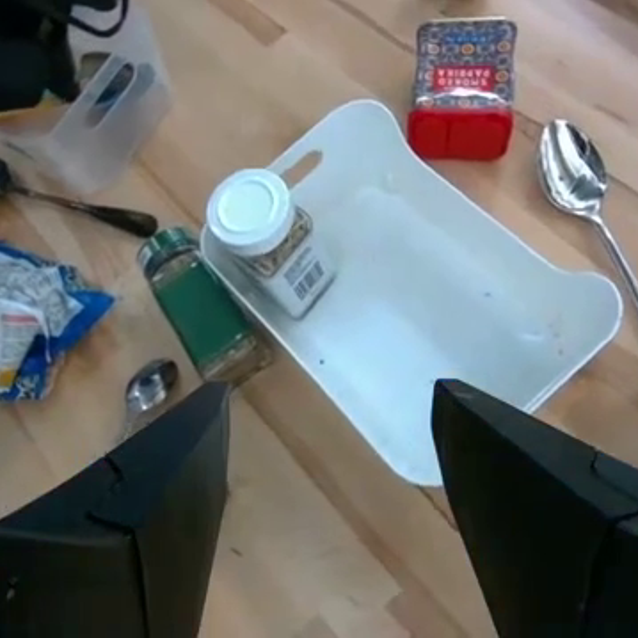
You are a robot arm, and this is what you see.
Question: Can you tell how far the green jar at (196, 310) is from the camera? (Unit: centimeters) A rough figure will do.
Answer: about 36 centimeters

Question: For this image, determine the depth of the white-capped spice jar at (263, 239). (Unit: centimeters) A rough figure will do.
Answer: about 29 centimeters

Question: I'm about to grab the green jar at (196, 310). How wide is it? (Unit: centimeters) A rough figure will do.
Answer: about 4 centimeters

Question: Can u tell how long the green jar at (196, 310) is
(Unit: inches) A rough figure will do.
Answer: about 4 inches

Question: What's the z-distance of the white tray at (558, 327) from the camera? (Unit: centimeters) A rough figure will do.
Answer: about 34 centimeters

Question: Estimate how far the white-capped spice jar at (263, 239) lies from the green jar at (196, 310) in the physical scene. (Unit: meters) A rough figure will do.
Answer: about 0.09 meters

